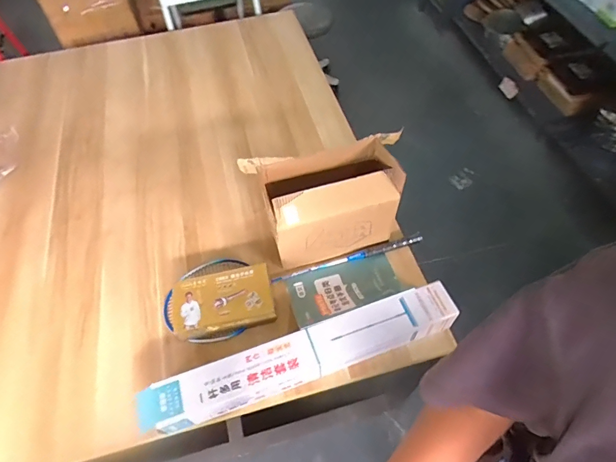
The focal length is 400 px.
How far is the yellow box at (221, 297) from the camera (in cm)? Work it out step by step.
Endpoints: (168, 313), (271, 291)
Physical span ≈ 23.9 cm
Span in the image = sqrt((271 - 168)^2 + (313 - 291)^2) = 105 px
Depth = focal length * physical span / span in the image = 400 * 23.9 / 105 = 91.0 cm
